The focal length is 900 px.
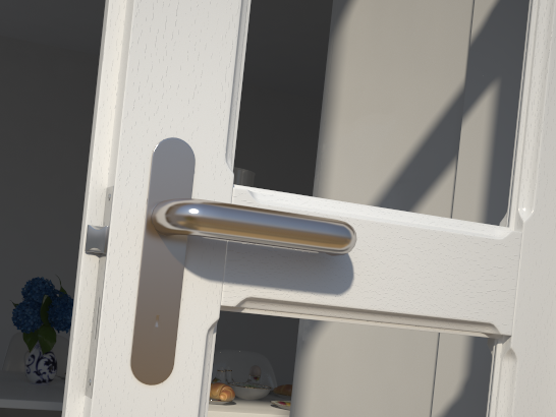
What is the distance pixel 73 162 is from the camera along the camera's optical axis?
5.98m

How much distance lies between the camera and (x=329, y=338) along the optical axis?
171cm

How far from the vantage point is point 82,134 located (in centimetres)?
602

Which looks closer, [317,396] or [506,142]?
[506,142]

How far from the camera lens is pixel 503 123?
1.30 m

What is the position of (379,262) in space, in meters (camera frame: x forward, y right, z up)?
(0.89, 0.10, -0.05)

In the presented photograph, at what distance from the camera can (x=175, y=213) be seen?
750mm

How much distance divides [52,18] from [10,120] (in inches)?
31.7

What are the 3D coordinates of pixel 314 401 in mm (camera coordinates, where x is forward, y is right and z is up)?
(1720, 70, -370)

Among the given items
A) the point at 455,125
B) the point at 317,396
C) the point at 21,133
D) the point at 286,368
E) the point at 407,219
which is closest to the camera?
the point at 407,219

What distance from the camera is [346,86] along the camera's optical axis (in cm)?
179

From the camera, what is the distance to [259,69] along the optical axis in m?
6.15

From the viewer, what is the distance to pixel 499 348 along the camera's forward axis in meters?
0.97

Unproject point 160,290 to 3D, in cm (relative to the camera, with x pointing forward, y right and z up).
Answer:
(79, -10, -7)

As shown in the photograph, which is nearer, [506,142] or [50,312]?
[506,142]

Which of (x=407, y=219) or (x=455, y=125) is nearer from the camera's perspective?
(x=407, y=219)

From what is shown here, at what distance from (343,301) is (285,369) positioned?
5.84 m

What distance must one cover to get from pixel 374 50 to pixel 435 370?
625 millimetres

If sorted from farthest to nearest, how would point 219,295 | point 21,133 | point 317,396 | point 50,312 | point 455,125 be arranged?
point 21,133, point 50,312, point 317,396, point 455,125, point 219,295

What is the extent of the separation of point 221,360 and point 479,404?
2708 mm

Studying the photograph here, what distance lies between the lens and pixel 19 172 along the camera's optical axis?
5.82 meters

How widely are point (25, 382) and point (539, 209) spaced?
2.30 m

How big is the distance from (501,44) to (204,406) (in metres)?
0.76
